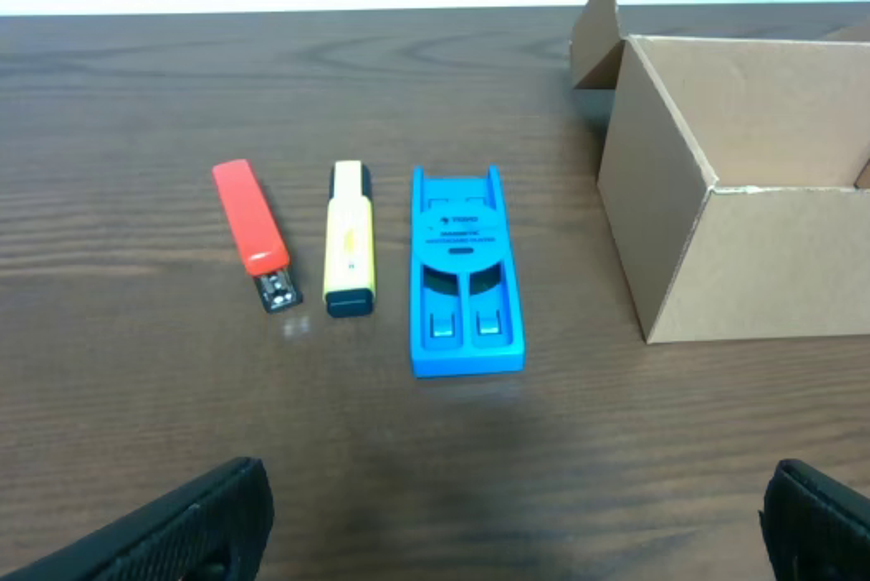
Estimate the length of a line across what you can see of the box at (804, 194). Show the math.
Physical size ≈ 16.6 cm
Edges: (804, 42), (804, 335)
Size in pixels = 335 − 42 = 293 px
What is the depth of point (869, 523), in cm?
7.0
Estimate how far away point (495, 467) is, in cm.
22.8
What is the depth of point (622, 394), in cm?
25.5
